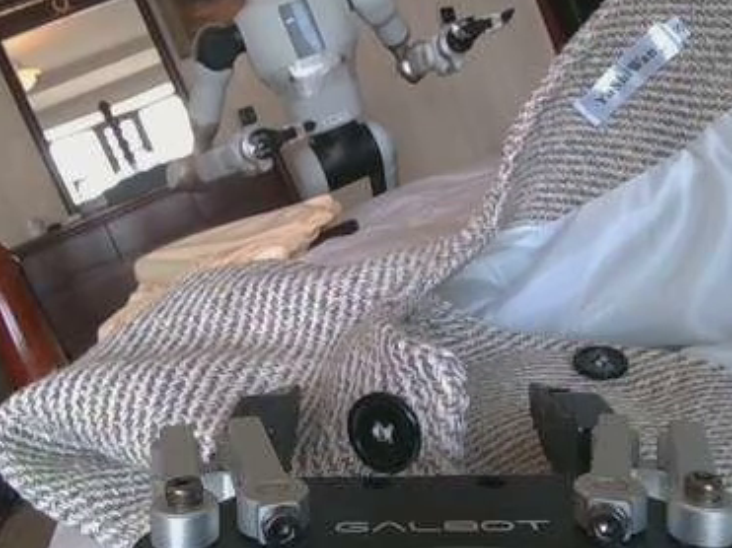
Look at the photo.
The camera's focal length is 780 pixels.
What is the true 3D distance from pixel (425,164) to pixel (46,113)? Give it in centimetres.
Approx. 176.3 centimetres.
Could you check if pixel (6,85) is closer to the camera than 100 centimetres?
No.
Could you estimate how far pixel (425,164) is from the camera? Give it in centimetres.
Approx. 383.4 centimetres.
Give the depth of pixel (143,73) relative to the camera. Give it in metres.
Approx. 3.467 metres.
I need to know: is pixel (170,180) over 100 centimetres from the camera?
Yes.
